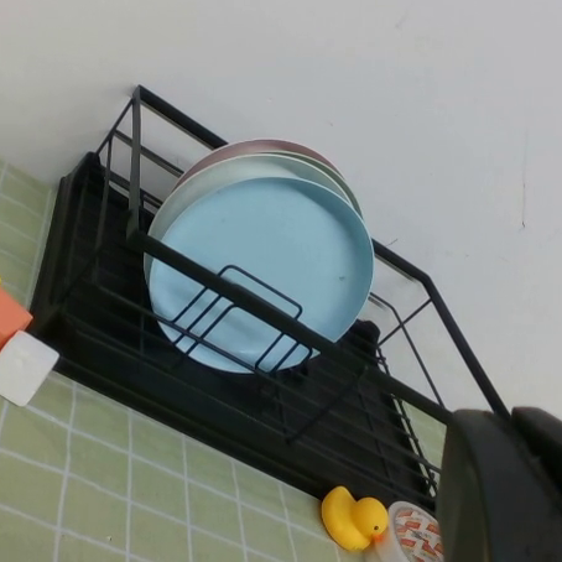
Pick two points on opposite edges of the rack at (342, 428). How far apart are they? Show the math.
Real size ~ 45.2 cm
Edge pixels: (57, 199), (417, 437)
Size in the image = sqrt((417 - 57)**2 + (437 - 199)**2) = 432 px
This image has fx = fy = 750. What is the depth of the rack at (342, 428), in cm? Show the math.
Distance = focal length * real size / size in the image = 750 * 45.2 / 432 = 78.5 cm
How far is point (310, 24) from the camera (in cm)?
71.0
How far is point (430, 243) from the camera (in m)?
0.84
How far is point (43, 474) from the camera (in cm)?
47.3
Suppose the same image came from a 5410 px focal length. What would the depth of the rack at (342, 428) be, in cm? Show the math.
Distance = focal length * real size / size in the image = 5410 * 45.2 / 432 = 566.0 cm
